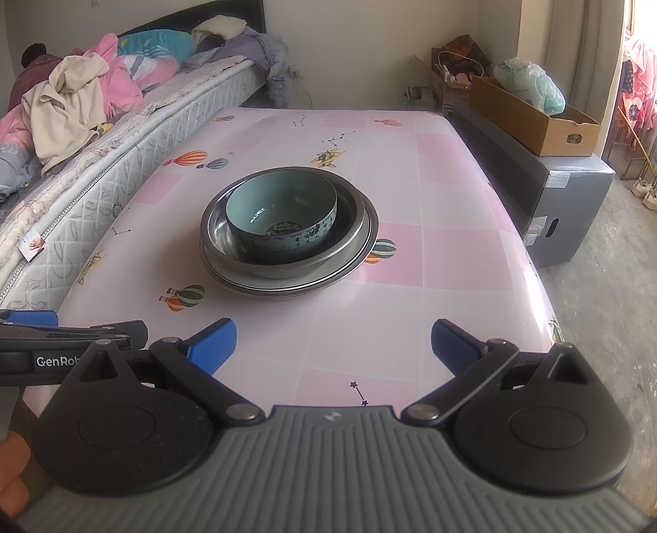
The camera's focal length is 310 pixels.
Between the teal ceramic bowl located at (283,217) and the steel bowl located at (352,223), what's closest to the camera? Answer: steel bowl
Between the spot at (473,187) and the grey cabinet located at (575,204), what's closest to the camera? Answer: spot at (473,187)
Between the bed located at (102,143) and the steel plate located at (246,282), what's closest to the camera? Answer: steel plate
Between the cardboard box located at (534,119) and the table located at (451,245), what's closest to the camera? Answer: table
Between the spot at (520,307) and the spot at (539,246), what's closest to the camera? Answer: spot at (520,307)
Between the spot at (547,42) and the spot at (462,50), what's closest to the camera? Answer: spot at (547,42)
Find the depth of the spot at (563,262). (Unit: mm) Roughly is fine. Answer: 918
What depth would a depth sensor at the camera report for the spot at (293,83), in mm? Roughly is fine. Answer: 1811
